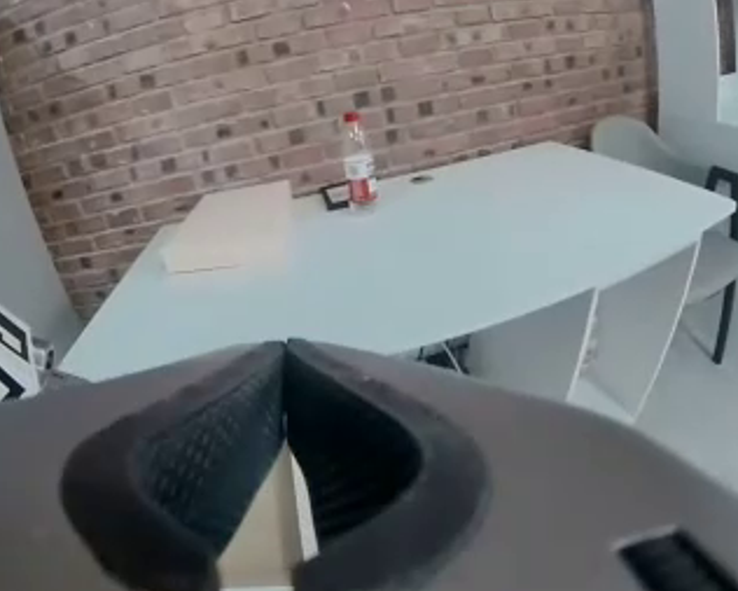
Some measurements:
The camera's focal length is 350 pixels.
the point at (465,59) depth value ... 835 mm
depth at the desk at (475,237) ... 655 mm
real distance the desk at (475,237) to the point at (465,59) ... 566 mm
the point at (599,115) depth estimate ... 1058 mm
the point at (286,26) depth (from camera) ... 666 mm
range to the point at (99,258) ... 884 mm
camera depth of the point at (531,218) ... 677 mm
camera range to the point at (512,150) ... 1008 mm
